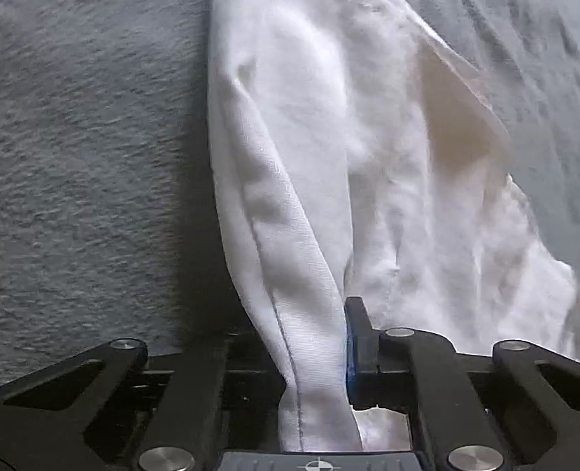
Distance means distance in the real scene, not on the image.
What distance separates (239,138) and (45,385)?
0.066 metres

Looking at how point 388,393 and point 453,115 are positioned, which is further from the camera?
point 453,115

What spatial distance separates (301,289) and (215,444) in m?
0.050

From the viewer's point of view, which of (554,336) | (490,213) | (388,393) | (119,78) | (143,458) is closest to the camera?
(143,458)

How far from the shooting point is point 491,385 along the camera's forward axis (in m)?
0.088

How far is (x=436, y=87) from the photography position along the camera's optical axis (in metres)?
0.172

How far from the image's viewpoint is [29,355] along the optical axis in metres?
0.101

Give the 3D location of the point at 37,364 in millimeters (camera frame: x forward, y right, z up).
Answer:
(102, -54, -29)

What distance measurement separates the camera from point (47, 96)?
0.104 m

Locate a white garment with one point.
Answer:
(355, 116)

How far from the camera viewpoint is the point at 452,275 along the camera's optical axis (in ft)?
0.637

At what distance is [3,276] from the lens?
97 millimetres

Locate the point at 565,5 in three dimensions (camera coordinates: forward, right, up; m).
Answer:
(0.545, 0.344, 0.282)

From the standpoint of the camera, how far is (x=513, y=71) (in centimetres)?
34.9

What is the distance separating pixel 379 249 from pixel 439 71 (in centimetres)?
6.7

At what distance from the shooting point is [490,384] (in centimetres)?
8.8

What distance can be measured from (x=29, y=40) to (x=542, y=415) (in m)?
0.122

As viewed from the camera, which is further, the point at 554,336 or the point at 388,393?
the point at 554,336
